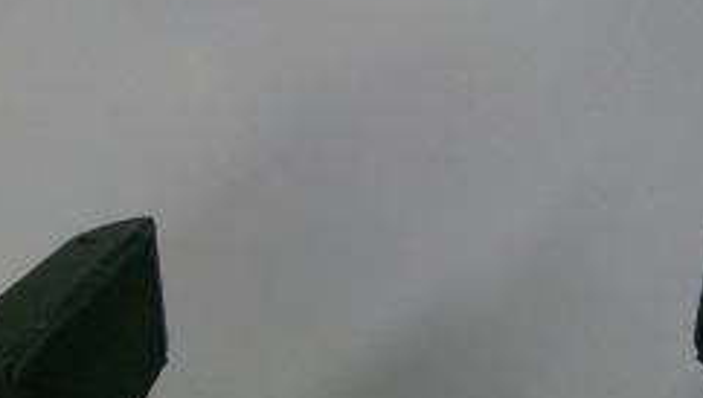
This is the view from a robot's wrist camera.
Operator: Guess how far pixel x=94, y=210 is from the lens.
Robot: 7.1 inches
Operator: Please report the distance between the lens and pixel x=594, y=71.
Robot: 7.0 inches
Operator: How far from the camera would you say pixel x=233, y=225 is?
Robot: 6.7 inches
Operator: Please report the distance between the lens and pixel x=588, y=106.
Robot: 6.7 inches
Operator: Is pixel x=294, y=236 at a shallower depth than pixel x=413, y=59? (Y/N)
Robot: Y
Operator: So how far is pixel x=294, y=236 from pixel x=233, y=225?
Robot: 0.7 inches
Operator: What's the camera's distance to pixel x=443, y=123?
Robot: 6.9 inches
